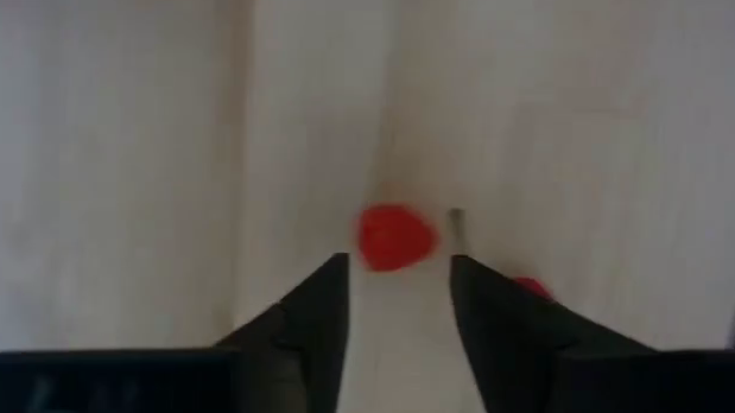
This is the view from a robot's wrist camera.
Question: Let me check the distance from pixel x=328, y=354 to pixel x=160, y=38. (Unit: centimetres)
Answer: 12.9 centimetres.

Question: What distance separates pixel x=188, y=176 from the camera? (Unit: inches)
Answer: 5.8 inches.

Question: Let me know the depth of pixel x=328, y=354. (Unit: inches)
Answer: 3.0 inches.

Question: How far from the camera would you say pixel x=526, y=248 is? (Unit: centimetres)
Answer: 16.1 centimetres.

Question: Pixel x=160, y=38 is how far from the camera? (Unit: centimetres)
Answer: 13.8 centimetres.

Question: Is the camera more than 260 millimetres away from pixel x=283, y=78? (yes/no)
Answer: No.

